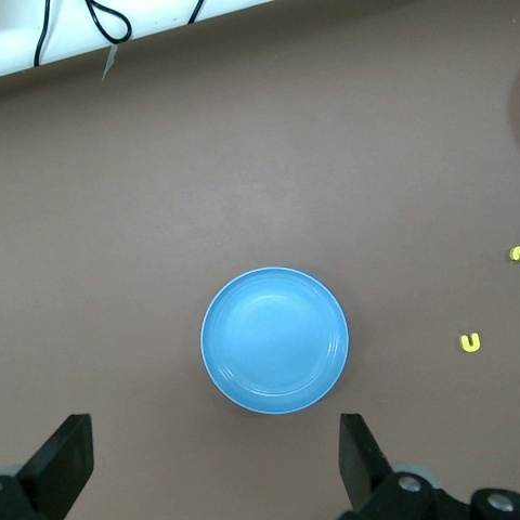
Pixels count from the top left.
my fingertips and the blue plate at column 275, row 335: how far apart? (Unit: cm) A rough figure will do. Digits only.
42
